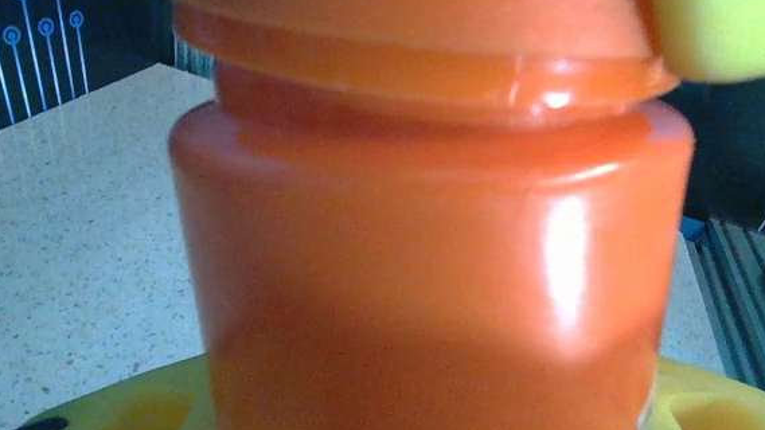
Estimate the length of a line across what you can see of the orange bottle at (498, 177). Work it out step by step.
Actual size ~ 5.1 cm
Endpoints: (175, 177), (685, 177)
Size in the image = 685 - 175 = 510 px
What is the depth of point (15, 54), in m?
0.494
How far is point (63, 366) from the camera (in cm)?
32.0
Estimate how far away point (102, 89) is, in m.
0.606
